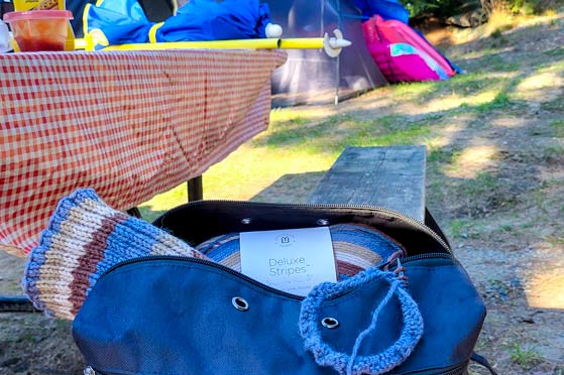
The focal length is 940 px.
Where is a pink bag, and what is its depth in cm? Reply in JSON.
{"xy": [404, 52], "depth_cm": 363.1}
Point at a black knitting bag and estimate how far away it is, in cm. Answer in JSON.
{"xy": [288, 363], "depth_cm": 68.2}
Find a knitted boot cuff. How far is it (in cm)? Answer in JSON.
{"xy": [89, 251], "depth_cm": 76.1}
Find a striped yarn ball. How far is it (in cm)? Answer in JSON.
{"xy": [343, 245], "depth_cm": 81.6}
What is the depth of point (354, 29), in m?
3.60
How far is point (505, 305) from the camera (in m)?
1.47
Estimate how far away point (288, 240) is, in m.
0.82
